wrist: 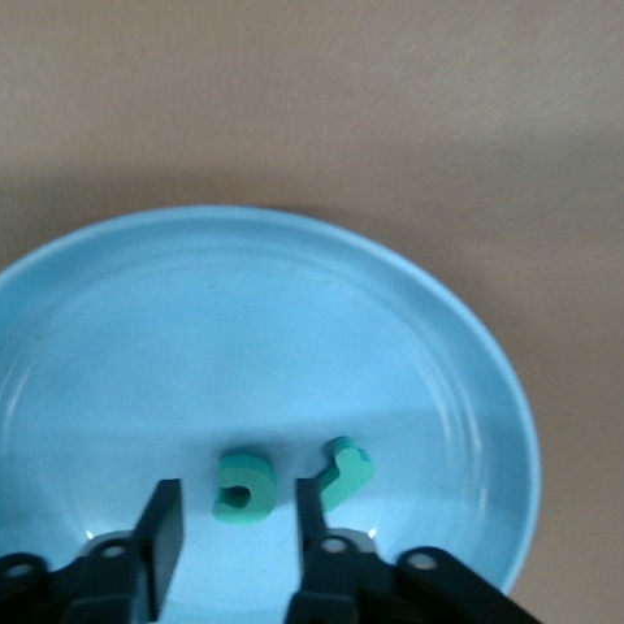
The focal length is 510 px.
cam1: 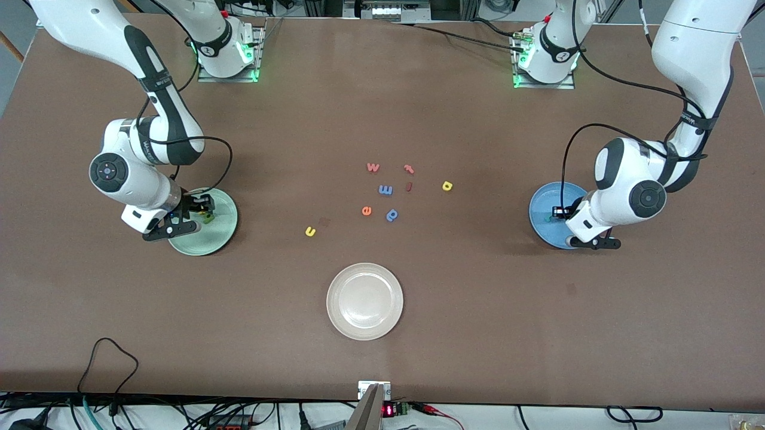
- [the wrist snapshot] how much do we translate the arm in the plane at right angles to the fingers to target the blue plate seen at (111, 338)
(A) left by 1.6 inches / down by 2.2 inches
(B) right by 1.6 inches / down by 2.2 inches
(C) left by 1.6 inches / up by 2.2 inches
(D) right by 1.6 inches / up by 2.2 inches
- C
